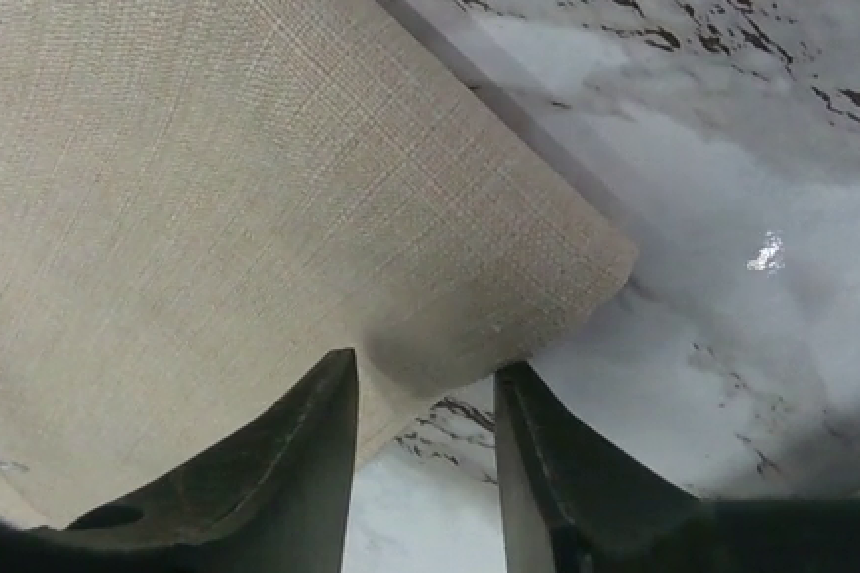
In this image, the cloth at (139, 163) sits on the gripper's left.
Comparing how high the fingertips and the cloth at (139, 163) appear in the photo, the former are lower.
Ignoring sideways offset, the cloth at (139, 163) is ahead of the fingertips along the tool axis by 0.031 m.
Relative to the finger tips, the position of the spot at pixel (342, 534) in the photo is lower.
